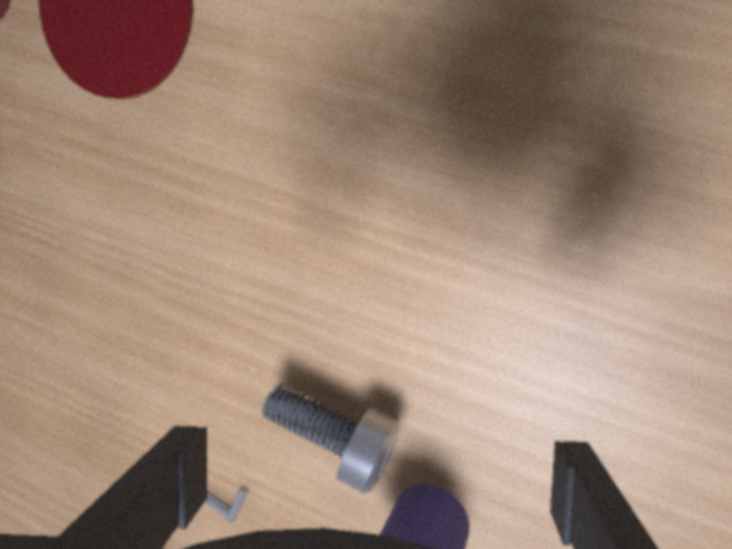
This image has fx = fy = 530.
Comparing how far the hex key @ <225, 507> and the bolt @ <337, 434> are from the camera, the farther is the hex key.
The distance between the lens and the coaster @ <116, 0> is 29 centimeters.
Measured in 3D, the distance from the hex key @ <225, 507> to the bolt @ <337, 434> is 11 centimeters.
From where the picture was taken, the surface at <553, 139> is about 23 centimeters away.
Judging by eye, the surface at <97, 289> is 34 centimeters from the camera.
The distance separating the surface at <553, 139> and the coaster @ <116, 0> is roughly 24 centimeters.
Between the surface at <231, 197> and the surface at <125, 393>, the one more in the foreground is the surface at <231, 197>.
The vector from the surface at <262, 524> to the surface at <483, 537> has a length of 13 centimeters.
